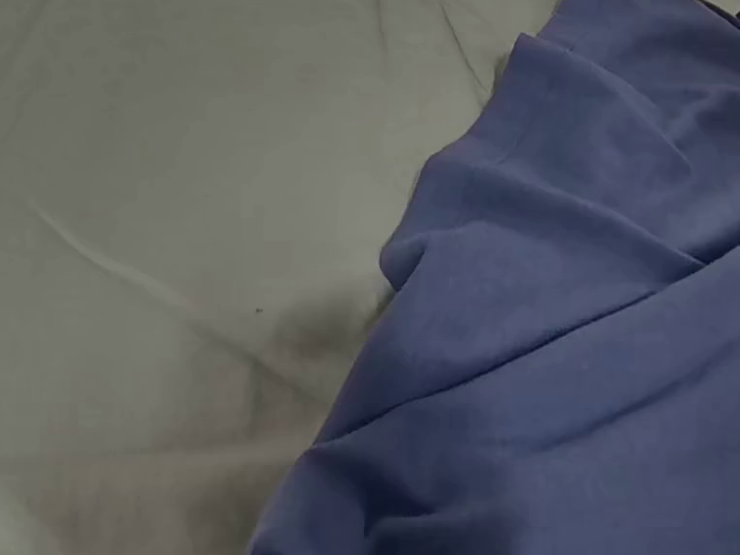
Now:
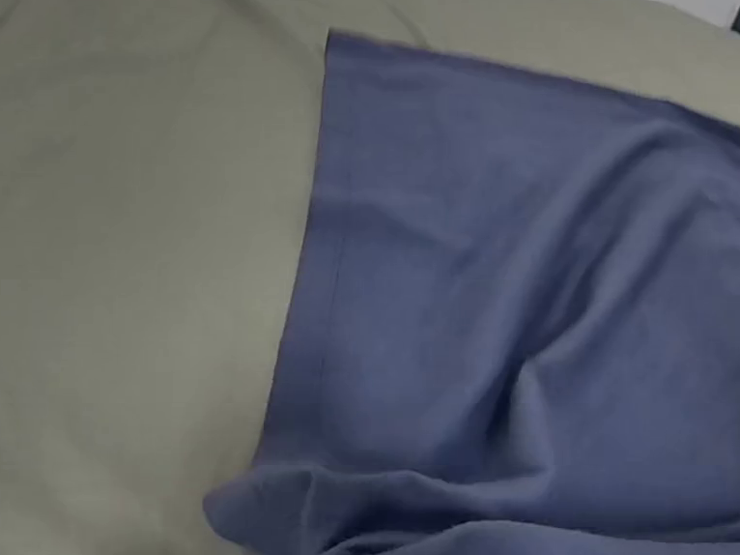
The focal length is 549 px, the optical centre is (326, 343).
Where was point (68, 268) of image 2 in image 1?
out of view
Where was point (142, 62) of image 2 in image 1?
out of view
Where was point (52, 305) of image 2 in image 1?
out of view
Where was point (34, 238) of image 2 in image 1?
out of view
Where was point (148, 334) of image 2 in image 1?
out of view
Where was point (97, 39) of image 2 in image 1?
out of view
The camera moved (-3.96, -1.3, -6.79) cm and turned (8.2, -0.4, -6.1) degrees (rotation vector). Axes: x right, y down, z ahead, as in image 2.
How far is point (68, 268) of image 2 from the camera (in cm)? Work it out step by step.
Same point in image 1: out of view, so can't triangulate
Depth ≈ 25.3 cm
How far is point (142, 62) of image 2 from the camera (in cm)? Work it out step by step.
Same point in image 1: out of view, so can't triangulate
Depth ≈ 38.6 cm
